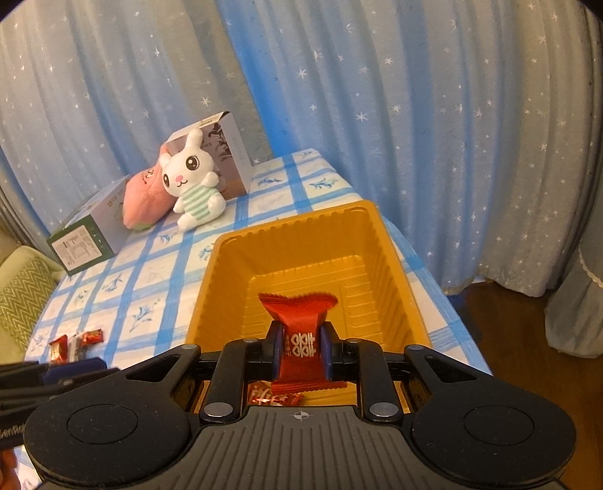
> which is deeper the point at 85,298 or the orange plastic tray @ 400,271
The point at 85,298.
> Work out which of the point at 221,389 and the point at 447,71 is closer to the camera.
The point at 221,389.
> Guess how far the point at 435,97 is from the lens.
0.621 metres.
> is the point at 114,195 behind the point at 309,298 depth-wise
Yes.
